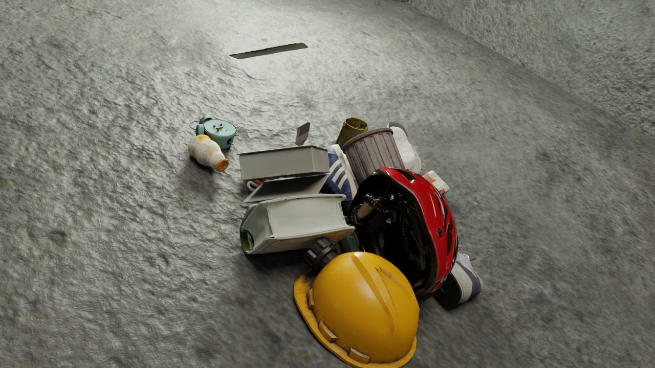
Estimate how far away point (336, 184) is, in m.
1.084
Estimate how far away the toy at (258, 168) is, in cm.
116.0
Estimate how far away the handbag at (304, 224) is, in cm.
94.3
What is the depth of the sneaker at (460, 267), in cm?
103.9
